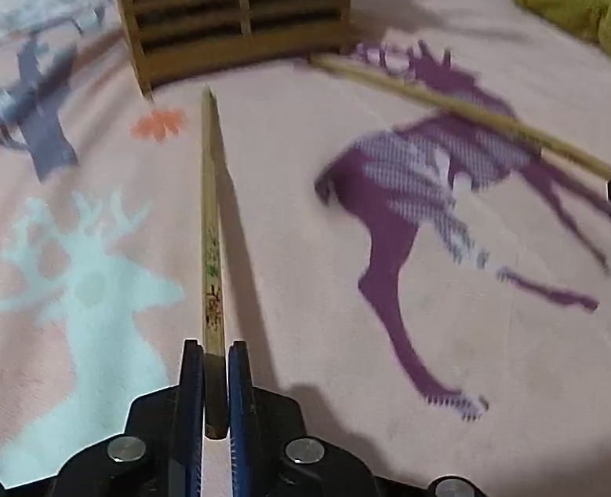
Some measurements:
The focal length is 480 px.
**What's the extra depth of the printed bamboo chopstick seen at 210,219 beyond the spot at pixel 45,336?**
3.7 centimetres

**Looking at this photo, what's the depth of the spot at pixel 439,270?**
18.5 centimetres

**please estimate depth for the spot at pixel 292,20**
27.8 centimetres

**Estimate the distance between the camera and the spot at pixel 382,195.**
20.9 centimetres

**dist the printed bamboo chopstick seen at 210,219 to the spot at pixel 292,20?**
16.1 centimetres

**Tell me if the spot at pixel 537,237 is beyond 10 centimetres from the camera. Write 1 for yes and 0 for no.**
1

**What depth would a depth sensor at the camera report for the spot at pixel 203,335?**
15.0 centimetres

